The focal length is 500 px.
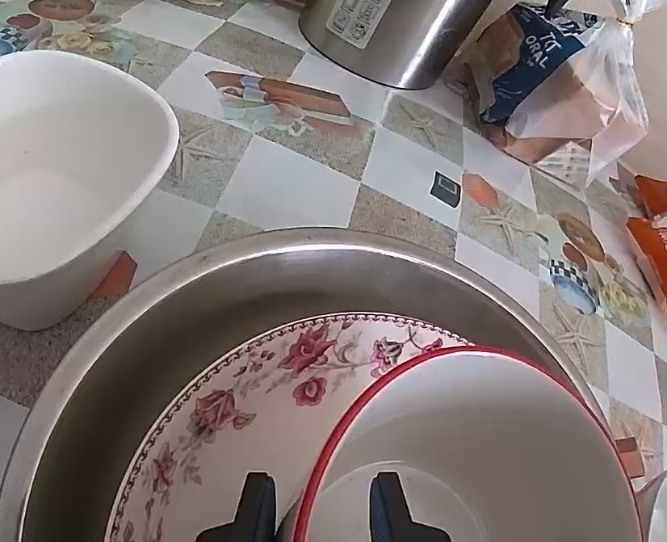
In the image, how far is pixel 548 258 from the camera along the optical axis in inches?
12.88

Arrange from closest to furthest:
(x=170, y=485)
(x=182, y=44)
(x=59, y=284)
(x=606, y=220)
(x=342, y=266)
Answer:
(x=170, y=485), (x=59, y=284), (x=342, y=266), (x=182, y=44), (x=606, y=220)

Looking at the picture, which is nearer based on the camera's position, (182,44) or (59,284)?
(59,284)

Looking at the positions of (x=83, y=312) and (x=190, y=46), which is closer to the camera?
(x=83, y=312)

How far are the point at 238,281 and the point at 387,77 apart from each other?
0.273 metres

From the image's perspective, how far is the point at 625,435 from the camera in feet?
0.891

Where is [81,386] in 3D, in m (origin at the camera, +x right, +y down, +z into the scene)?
(-0.065, 0.027, 0.113)

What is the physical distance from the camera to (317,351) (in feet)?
0.516

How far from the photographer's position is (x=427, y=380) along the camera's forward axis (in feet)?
0.435

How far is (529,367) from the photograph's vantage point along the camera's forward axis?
12.9 cm

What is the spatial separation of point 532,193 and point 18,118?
1.126 feet

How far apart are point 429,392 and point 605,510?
69 mm

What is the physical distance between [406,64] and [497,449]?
0.991ft

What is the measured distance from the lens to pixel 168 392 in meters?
0.126

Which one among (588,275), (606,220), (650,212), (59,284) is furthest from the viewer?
(650,212)

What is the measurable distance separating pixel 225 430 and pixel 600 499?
0.119 m

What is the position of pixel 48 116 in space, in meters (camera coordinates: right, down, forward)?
(-0.126, -0.075, 0.190)

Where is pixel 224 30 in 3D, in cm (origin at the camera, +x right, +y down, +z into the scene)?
(-7.8, -18.3, 33.4)

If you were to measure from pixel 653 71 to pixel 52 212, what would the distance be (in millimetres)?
547

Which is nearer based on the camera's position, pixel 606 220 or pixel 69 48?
pixel 69 48

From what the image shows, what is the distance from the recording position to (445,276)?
0.190 metres

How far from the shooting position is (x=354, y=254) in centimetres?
17.6

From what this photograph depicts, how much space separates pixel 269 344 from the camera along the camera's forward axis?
14.3cm
